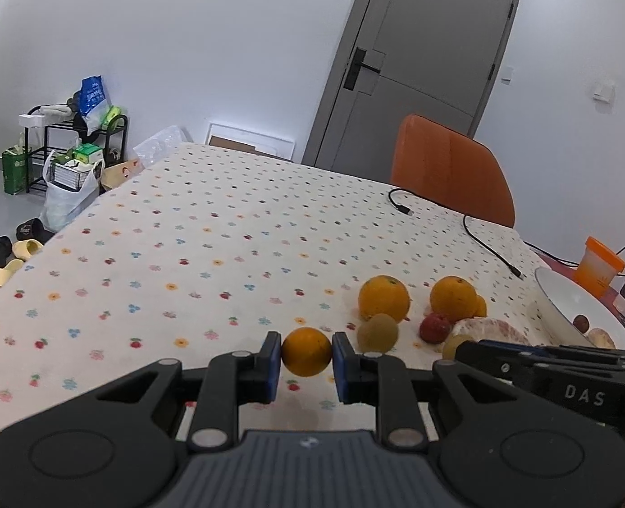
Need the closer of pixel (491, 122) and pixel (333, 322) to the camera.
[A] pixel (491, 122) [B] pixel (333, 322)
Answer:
[B] pixel (333, 322)
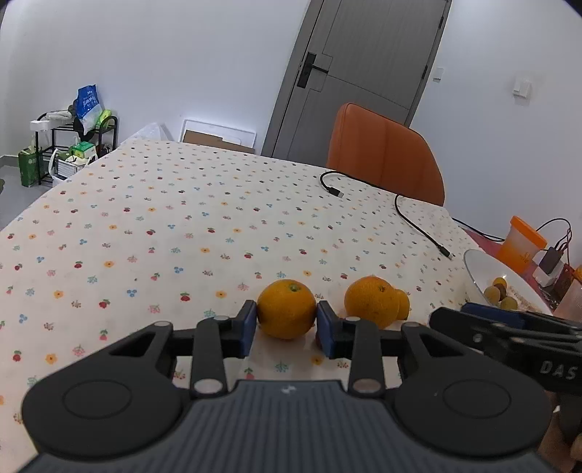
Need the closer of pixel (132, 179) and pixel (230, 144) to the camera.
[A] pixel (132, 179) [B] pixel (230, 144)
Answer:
[A] pixel (132, 179)
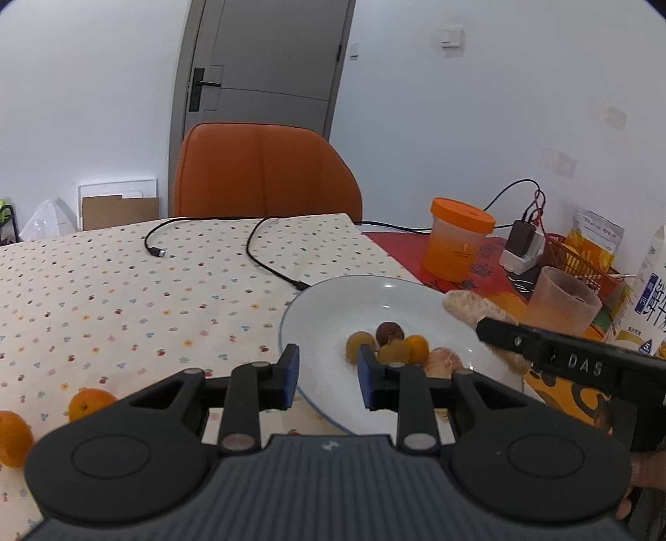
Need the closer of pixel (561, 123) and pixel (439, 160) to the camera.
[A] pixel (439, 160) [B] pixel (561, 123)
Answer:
[B] pixel (561, 123)
